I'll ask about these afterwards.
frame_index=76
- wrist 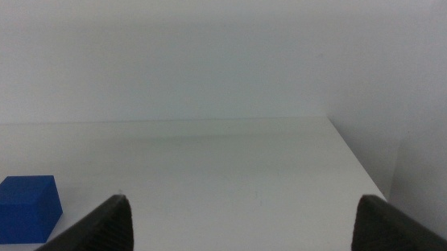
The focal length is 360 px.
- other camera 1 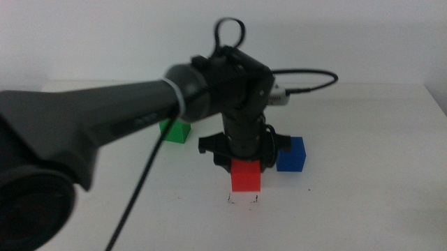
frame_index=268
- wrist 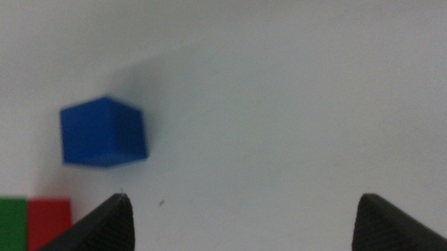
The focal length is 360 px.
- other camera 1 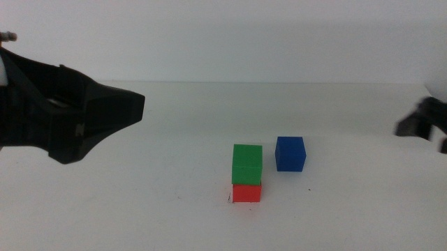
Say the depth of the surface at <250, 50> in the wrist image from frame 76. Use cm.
62.1 centimetres
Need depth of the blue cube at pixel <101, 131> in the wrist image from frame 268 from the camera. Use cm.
29.6 centimetres
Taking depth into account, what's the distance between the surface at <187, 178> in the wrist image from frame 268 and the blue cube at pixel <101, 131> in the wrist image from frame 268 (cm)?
8.2 centimetres
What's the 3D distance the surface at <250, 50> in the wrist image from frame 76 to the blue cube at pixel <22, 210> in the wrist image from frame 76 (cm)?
41.8 centimetres
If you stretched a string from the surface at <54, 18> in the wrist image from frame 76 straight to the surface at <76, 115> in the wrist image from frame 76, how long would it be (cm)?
17.0 centimetres
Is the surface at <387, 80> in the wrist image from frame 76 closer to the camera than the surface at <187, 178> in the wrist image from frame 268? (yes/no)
no
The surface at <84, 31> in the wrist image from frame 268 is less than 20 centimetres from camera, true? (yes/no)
no
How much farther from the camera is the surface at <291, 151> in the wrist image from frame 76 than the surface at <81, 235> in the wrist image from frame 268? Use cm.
46.8 centimetres
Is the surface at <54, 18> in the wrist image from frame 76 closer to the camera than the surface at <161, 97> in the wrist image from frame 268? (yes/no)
no
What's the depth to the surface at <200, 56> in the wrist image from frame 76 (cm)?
62.1 centimetres
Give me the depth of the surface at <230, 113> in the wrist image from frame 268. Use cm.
31.9 centimetres
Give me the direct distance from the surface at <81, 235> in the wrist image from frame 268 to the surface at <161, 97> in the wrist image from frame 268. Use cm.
26.4 centimetres
